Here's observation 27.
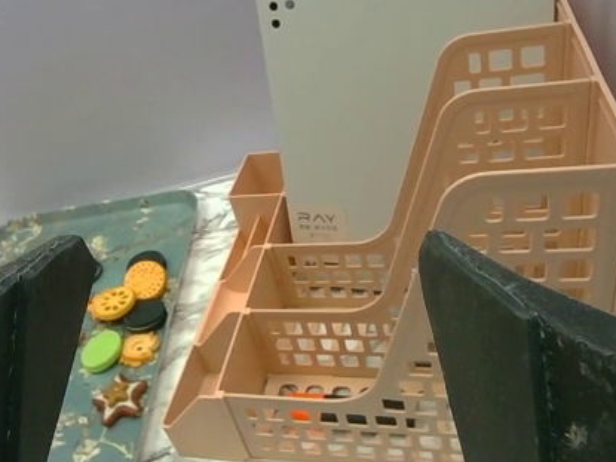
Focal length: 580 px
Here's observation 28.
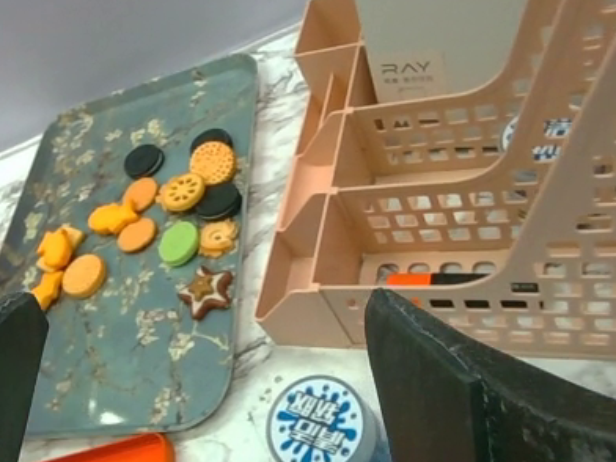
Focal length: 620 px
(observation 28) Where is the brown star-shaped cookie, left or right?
left

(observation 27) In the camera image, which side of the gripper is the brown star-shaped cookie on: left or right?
left

